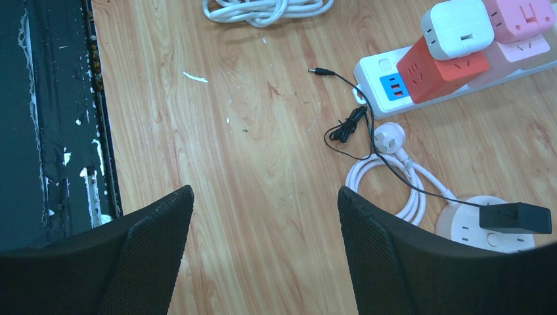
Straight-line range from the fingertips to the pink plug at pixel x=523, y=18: 0.351 m.
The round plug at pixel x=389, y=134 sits 0.237 m from the gripper's fingertips.
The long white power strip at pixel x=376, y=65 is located 0.281 m from the end effector's fingertips.
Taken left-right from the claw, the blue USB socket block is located 0.150 m right.
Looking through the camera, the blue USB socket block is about 0.353 m away.
